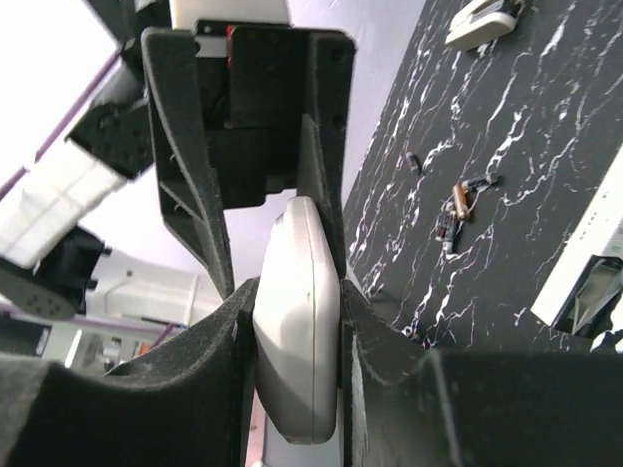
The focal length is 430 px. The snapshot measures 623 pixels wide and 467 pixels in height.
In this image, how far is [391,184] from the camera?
635 millimetres

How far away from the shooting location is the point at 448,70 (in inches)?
21.99

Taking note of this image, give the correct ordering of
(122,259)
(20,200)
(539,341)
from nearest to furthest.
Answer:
1. (539,341)
2. (20,200)
3. (122,259)

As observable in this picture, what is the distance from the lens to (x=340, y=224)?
0.688 ft

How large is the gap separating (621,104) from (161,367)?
1.120ft

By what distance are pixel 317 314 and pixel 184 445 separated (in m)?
0.05

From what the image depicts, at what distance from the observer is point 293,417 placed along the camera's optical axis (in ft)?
0.34

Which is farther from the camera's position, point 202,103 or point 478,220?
point 478,220

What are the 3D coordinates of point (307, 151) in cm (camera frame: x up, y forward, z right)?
(4.2, 22.4, -0.2)

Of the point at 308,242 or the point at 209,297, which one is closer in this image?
the point at 308,242

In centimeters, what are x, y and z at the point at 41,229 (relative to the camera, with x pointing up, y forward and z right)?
(0.3, 39.1, -24.3)

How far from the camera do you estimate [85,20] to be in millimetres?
666

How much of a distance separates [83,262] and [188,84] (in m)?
0.35

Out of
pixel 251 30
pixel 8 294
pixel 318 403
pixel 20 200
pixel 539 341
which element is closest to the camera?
pixel 318 403

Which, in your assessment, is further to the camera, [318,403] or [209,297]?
[209,297]

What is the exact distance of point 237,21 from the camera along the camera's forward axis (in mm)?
210

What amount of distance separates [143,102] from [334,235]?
174 mm

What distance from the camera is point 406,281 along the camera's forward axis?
51.0 centimetres

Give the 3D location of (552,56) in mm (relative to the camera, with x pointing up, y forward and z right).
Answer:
(155, 373, 211)

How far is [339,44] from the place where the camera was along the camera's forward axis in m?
0.21

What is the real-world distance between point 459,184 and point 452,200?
22 mm

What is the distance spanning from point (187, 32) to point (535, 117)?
0.31 m

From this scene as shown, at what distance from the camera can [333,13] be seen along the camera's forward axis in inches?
28.24
